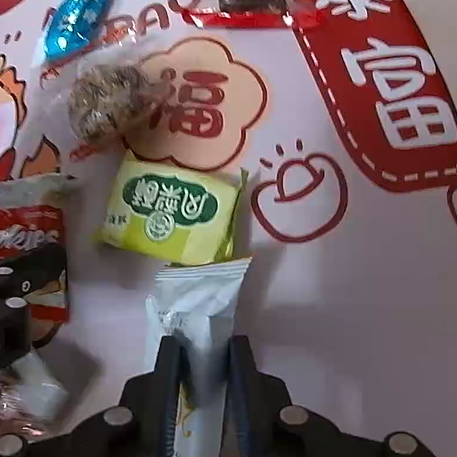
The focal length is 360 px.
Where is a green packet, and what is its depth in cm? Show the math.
Pixel: (173, 209)
Endpoints: (162, 260), (182, 169)
Size in pixels = sqrt((182 - 162)^2 + (260 - 169)^2) = 93 px
Actual size: about 4.0 cm
Distance = focal length * actual size / size in pixels = 360 * 4.0 / 93 = 15.5 cm
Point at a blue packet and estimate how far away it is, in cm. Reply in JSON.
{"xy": [79, 18], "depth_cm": 19.4}
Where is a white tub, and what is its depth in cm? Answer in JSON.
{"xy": [437, 23], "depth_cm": 14.4}
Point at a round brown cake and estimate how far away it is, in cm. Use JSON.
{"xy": [108, 99], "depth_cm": 15.4}
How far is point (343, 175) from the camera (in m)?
0.153
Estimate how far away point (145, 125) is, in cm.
18.3
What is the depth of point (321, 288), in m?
0.147
